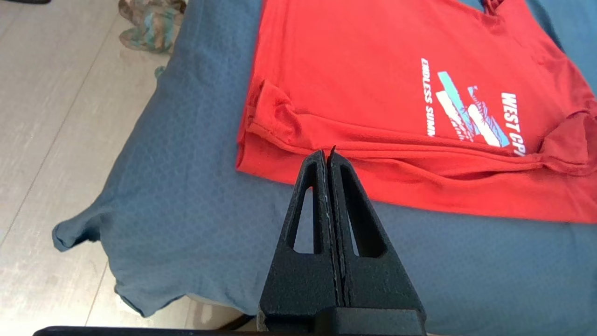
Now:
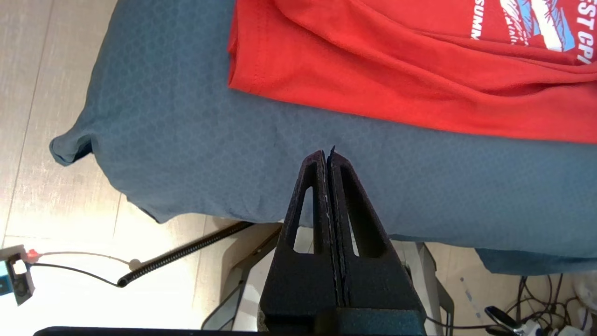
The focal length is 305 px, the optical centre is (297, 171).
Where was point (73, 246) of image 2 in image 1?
out of view
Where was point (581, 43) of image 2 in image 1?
[513, 141]
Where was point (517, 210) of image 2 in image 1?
[498, 285]
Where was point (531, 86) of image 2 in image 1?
[483, 172]
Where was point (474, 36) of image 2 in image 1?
[430, 134]
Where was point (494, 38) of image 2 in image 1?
[446, 136]
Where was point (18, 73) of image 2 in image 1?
[18, 174]
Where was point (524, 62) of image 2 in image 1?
[473, 154]
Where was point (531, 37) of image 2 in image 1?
[474, 135]
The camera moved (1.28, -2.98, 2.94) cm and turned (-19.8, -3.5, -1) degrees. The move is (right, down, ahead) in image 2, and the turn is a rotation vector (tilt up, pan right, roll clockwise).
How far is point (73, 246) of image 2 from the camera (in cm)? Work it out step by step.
In image 1: out of view, so can't triangulate
Estimated depth ≈ 69.5 cm
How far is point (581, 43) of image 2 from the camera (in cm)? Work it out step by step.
In image 1: (513, 141)
Lens distortion: too large to triangulate
Estimated depth ≈ 32.7 cm
